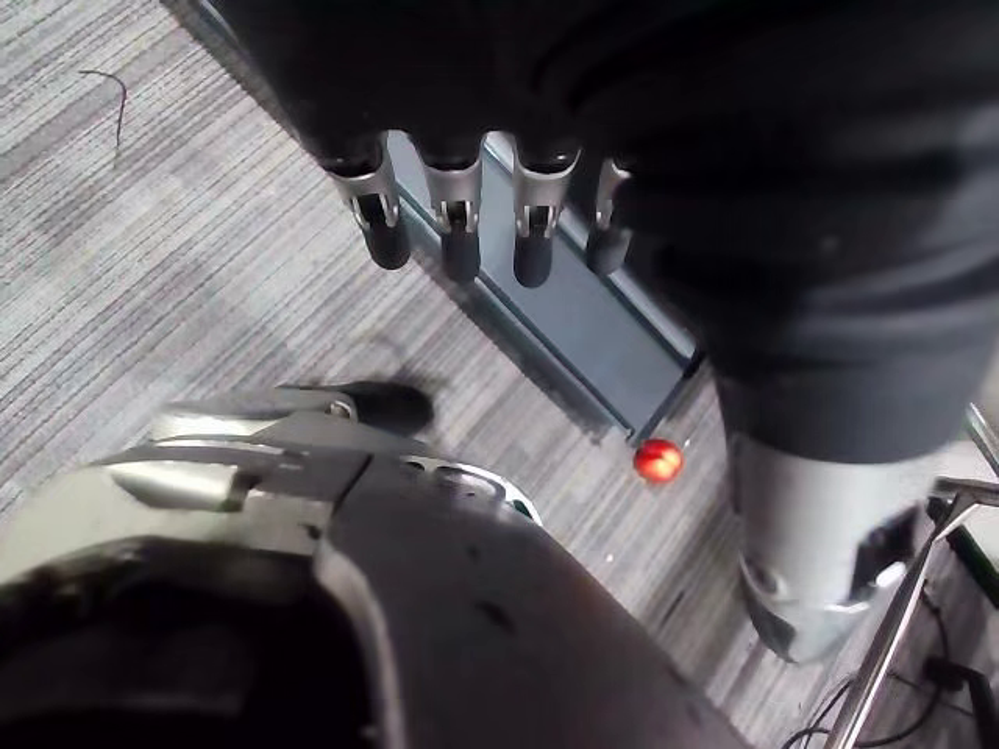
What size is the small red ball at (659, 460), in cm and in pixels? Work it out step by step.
True size ≈ 5.0 cm
Endpoints: (634, 460), (682, 460)
Apparent size = 682 − 634 = 48 px
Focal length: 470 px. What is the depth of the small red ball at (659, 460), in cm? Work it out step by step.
Distance = focal length × true size ÷ apparent size = 470 × 5.0 ÷ 48 = 49.0 cm
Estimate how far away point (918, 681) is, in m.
0.658
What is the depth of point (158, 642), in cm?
7.0
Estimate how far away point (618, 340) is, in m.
0.408
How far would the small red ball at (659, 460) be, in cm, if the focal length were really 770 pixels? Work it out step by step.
Distance = focal length × true size ÷ apparent size = 770 × 5.0 ÷ 48 = 80.2 cm
